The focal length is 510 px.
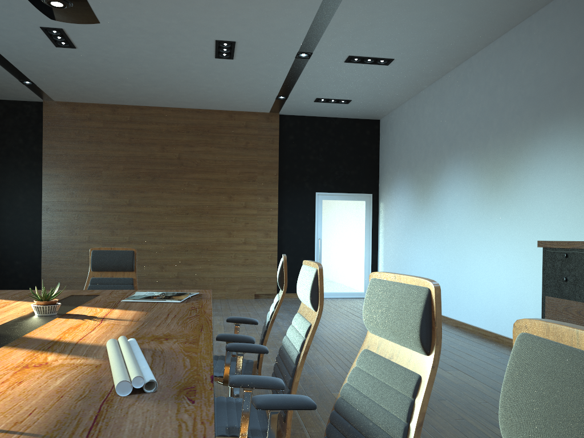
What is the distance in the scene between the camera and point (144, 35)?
628 cm

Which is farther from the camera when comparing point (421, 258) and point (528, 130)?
point (421, 258)

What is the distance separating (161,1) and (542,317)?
4.84 m

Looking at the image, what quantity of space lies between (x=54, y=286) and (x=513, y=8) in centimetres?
859

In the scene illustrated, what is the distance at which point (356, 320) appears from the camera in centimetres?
761

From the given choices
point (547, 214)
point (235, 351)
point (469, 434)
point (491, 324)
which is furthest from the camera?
point (491, 324)

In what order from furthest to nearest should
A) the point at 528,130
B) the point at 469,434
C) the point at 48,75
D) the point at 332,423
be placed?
the point at 48,75 > the point at 528,130 > the point at 469,434 > the point at 332,423

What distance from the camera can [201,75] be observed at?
7796 millimetres

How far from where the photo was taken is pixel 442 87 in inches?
303

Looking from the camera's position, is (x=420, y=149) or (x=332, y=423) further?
(x=420, y=149)

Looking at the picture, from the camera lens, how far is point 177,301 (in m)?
3.26

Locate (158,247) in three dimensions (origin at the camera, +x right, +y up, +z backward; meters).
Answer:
(-2.58, -0.11, -9.74)

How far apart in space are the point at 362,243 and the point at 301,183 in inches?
70.1

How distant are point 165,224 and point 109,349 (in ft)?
27.0

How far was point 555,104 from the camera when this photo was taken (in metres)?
5.16

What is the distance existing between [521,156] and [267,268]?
5.55m

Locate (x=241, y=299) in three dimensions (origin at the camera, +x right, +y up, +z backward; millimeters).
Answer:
(-991, -1126, -9918)

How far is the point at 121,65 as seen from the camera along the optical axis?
24.3 feet

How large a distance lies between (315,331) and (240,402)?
0.64 metres

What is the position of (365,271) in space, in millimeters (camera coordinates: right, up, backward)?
(1525, -600, -10514)

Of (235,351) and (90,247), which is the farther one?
(90,247)

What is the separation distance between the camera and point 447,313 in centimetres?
744

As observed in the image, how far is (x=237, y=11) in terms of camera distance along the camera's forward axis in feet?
18.2
